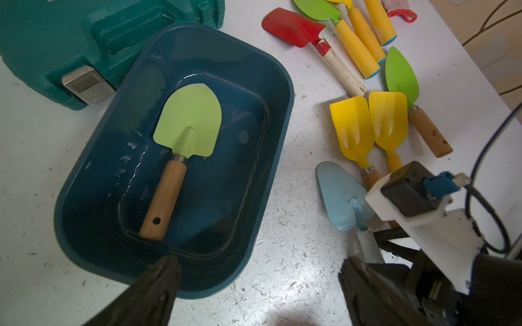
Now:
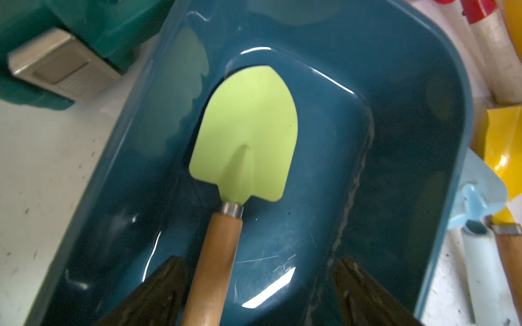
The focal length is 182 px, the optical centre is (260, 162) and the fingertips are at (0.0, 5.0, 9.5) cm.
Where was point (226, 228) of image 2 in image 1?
[175, 166]
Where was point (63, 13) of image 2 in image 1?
[90, 58]
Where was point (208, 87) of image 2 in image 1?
[166, 94]
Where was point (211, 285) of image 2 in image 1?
[165, 193]
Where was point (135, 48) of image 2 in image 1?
[123, 76]
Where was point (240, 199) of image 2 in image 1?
[186, 155]
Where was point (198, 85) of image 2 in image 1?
[158, 93]
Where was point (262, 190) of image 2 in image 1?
[199, 151]
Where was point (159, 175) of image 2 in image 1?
[135, 137]
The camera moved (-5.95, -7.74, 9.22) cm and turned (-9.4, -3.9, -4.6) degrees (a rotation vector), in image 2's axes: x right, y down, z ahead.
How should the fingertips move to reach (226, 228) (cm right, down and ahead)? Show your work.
Match in image 1: (175, 166)
Lens distortion: small
With the camera's turn undone = (175, 166) rotated by (9.4, 3.9, 4.6) degrees = (190, 130)
Shift in y = 130 − 228 = -98 px
Pixels from centre = 130 − 162 = -32 px
Depth = (focal length × move down − pixels from centre × move ahead) / shift = (182 × (-7.74) − (-32) × 9.22) / (-98) = (-1408.68 − (-295.04)) / (-98) = -1113.64 / (-98) = 11.4 cm
Right of the camera ≈ -2.1 cm
Down from the camera ≈ 3.9 cm
Offset = (right, down, depth) − fingertips = (-2.1, 3.9, 11.4) − (0.0, 5.0, 9.5) = (-2.1, -1.1, 1.9) cm
If I closed now, would that point be between the fingertips? no
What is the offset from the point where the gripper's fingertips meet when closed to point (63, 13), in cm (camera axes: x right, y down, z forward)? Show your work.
Match in image 1: (90, 58)
Lens distortion: small
With the camera's turn undone = (90, 58) rotated by (9.4, 3.9, 4.6) degrees = (104, 8)
Shift in x = 104 − 63 = 41 px
Pixels from centre = 104 − 260 = -156 px
Depth = (focal length × move right − pixels from centre × move ahead) / shift = (182 × (-5.95) − (-156) × 9.22) / 41 = (-1082.9 − (-1438.32)) / 41 = 355.42 / 41 = 8.7 cm
Right of the camera ≈ -9.4 cm
Down from the camera ≈ -6.6 cm
Offset = (right, down, depth) − fingertips = (-9.4, -6.6, 8.7) − (0.0, 5.0, 9.5) = (-9.4, -11.6, -0.8) cm
If I closed now, would that point be between the fingertips? no
